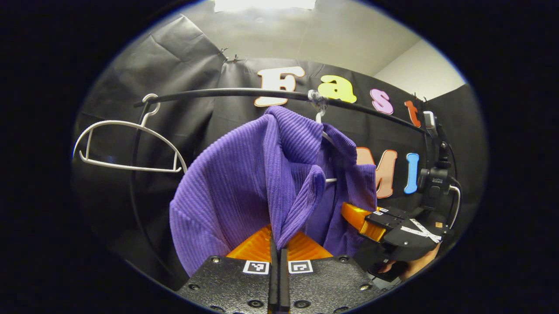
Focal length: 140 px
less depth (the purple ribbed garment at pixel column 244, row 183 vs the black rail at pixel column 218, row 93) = The purple ribbed garment.
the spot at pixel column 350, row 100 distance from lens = 0.616m.
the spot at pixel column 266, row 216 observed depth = 0.138m.
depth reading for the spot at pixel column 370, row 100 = 0.631m.
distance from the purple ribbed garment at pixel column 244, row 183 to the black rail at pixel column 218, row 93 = 0.192m.
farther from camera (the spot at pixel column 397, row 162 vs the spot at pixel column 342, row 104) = The spot at pixel column 397, row 162.
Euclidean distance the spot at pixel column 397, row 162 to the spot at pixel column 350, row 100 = 0.454m.
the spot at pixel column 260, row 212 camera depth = 0.136m.
